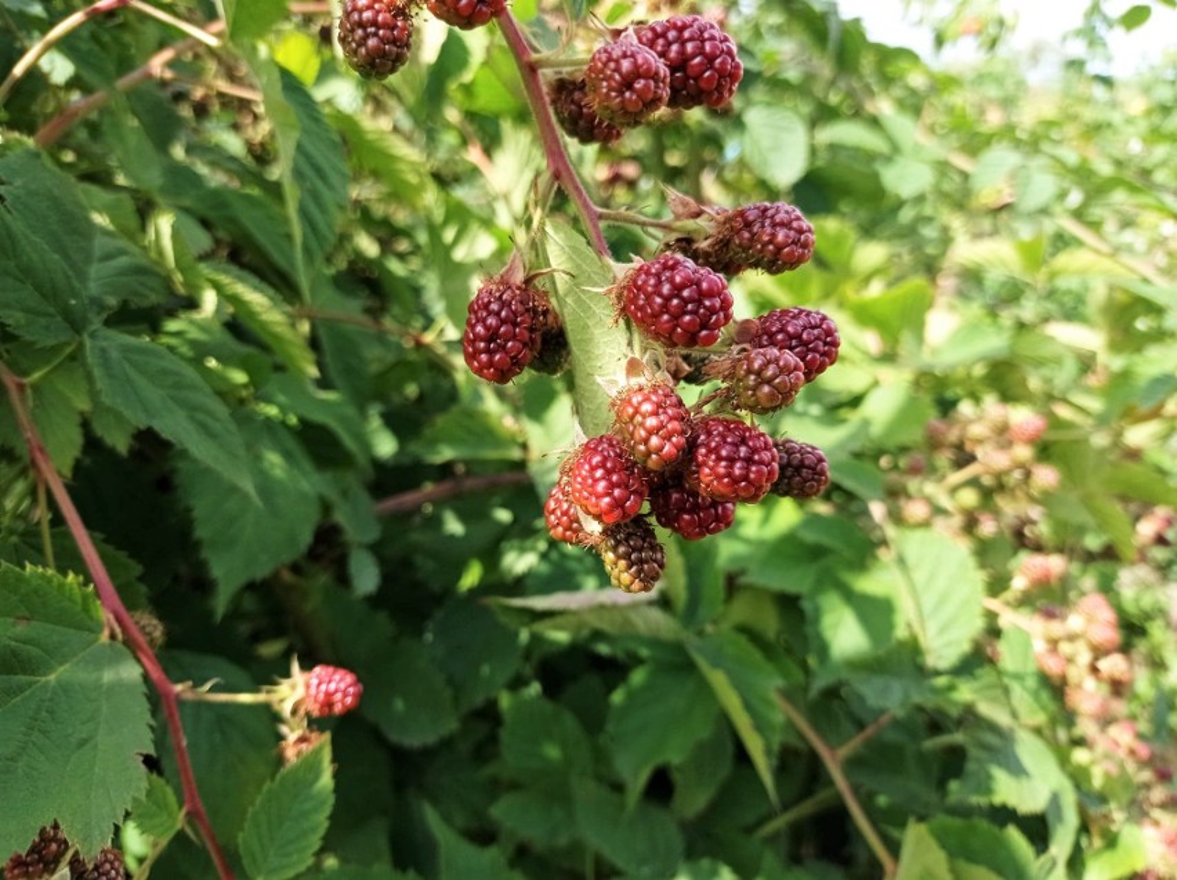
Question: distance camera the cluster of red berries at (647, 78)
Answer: Along the camera's viewing axis, the cluster of red berries at (647, 78) is 23.4 centimeters out.

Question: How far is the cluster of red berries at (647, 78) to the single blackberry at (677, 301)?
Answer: Measured point to point, the cluster of red berries at (647, 78) and the single blackberry at (677, 301) are 4.1 centimeters apart.

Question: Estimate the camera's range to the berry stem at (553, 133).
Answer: From the viewpoint of this photo, the berry stem at (553, 133) is 24.2 centimeters away.

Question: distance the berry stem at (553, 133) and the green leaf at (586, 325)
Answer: The berry stem at (553, 133) and the green leaf at (586, 325) are 3.5 centimeters apart.

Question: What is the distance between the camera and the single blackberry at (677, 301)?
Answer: Seen from the camera, the single blackberry at (677, 301) lies at a depth of 22.6 centimeters.

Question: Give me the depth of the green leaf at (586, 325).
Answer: Along the camera's viewing axis, the green leaf at (586, 325) is 24.0 centimeters out.

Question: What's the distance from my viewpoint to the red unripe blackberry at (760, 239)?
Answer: The picture puts the red unripe blackberry at (760, 239) at a depth of 24.3 centimeters.

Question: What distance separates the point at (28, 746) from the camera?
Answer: The z-distance from the camera to the point at (28, 746) is 25.3 centimeters.

